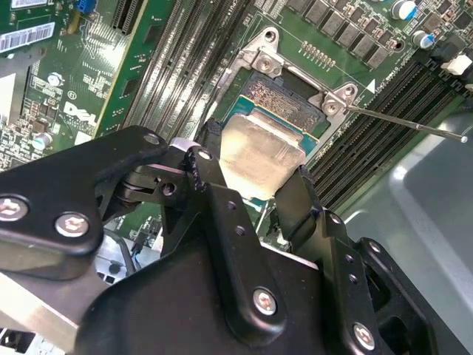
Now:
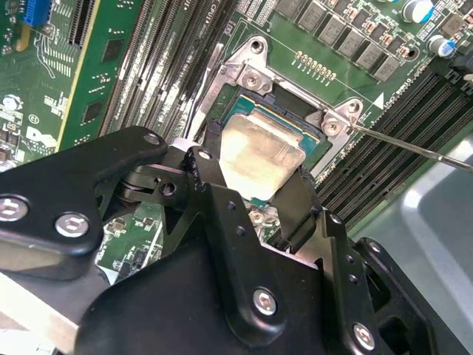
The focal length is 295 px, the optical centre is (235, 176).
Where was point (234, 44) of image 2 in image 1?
[251, 33]
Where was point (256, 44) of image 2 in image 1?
[269, 33]
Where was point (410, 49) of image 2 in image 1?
[397, 41]
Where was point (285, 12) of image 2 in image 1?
[295, 7]
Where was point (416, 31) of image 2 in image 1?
[402, 26]
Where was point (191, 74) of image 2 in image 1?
[213, 57]
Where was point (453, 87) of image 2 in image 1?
[432, 75]
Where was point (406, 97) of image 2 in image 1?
[394, 83]
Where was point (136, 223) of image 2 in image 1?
hidden
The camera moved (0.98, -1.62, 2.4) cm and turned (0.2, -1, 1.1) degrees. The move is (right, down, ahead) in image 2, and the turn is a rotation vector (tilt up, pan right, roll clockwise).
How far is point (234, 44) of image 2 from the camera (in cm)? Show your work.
Match in image 1: (251, 33)
Lens distortion: small
Corrected for the turn = (251, 33) rotated by (-0.2, 1, -1.1) degrees = (253, 34)
Parallax in x = 253 − 234 = 19 px
Pixels from centre = 253 − 235 = 18 px
Depth = (focal length × move right − pixels from centre × move ahead) / parallax = (295 × 0.98 − 18 × 2.4) / 19 = (289.1 − 43.2) / 19 = 245.9 / 19 = 12.9 cm
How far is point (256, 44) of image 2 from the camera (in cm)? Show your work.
Match in image 1: (269, 33)
Lens distortion: small
Corrected for the turn = (269, 33) rotated by (-0.2, 1, -1.1) degrees = (271, 33)
Parallax in x = 271 − 256 = 15 px
Pixels from centre = 271 − 235 = 36 px
Depth = (focal length × move right − pixels from centre × move ahead) / parallax = (295 × 0.98 − 36 × 2.4) / 15 = (289.1 − 86.4) / 15 = 202.7 / 15 = 13.5 cm
